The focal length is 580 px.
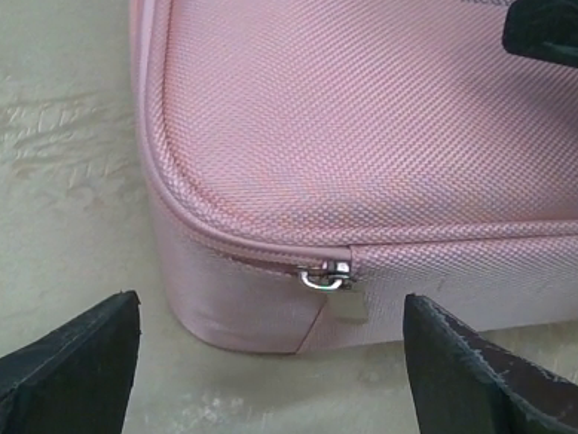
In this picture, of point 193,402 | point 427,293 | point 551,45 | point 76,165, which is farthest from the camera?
point 76,165

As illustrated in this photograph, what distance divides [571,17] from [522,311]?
0.100m

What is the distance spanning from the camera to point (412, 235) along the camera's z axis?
0.144m

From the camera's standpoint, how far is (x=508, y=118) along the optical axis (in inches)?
6.43

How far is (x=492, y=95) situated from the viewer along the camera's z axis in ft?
0.546

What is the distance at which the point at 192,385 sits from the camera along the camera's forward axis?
0.212 metres

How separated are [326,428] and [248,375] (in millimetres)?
34

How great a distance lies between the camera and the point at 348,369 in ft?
0.730

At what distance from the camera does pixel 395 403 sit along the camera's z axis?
0.718 feet

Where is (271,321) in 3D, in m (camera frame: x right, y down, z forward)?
(-0.005, 0.033, 0.180)

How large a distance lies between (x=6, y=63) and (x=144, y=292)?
13.1cm

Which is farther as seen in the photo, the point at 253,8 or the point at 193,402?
the point at 193,402

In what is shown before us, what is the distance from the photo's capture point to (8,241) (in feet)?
0.746

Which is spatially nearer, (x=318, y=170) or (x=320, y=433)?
(x=318, y=170)

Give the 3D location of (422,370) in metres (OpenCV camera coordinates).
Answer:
(0.030, 0.034, 0.128)

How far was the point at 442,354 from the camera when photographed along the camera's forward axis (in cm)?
11.2

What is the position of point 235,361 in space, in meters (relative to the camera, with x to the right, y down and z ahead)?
(-0.020, 0.054, 0.218)

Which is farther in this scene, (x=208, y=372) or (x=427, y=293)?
(x=208, y=372)

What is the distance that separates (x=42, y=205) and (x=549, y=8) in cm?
19.6

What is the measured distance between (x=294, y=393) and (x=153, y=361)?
0.175 feet

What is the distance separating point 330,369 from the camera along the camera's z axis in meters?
0.222

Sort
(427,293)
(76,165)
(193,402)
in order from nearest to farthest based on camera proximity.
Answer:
1. (427,293)
2. (193,402)
3. (76,165)

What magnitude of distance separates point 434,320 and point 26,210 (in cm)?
17.8
